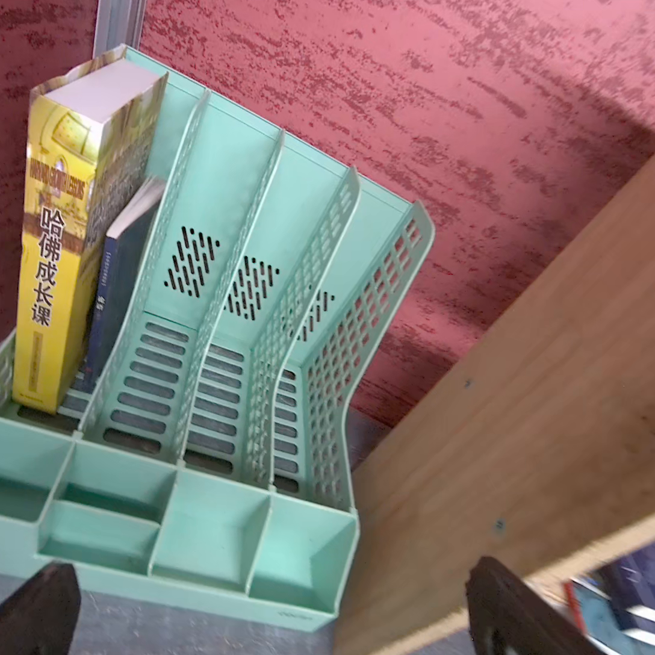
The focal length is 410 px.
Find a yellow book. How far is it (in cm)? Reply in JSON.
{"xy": [53, 272], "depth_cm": 29.4}
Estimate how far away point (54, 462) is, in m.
0.31
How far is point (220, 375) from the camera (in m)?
0.52
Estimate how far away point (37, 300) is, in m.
0.31
